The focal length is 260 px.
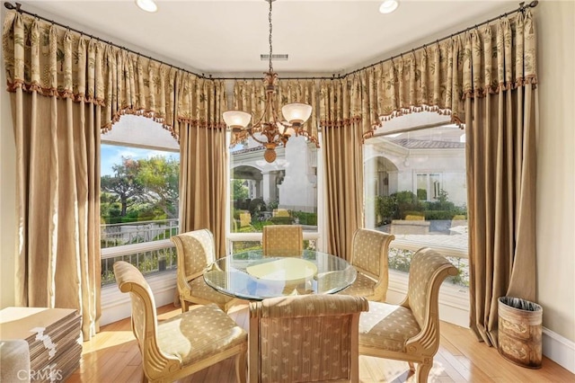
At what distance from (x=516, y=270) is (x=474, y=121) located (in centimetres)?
133

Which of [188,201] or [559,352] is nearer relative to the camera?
[559,352]

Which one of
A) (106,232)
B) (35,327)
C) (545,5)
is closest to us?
(35,327)

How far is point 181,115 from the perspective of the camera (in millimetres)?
3176

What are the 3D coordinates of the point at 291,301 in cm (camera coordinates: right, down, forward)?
(2, 46, 112)

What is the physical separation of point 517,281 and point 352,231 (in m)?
1.58

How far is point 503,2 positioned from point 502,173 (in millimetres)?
1460

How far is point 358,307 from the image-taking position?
1145 mm

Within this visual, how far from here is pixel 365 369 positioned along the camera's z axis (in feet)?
6.61

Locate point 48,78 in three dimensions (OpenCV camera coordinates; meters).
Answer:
(-2.07, -0.98, 2.29)

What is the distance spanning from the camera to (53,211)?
7.38 feet

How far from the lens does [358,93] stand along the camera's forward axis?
3.24 metres

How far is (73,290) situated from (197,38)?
8.73ft

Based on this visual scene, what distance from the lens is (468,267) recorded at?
260 cm

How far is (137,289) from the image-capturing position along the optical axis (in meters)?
1.36

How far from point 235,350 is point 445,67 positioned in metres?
3.10

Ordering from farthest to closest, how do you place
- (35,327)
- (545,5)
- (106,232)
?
(106,232)
(545,5)
(35,327)

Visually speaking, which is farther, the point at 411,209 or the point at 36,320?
the point at 411,209

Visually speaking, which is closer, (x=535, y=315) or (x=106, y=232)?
(x=535, y=315)

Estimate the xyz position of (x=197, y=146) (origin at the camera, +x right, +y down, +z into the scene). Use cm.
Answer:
(-112, -56, 327)

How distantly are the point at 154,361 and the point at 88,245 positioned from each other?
5.32 feet

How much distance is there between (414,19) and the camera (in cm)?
246

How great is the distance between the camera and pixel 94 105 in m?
2.53
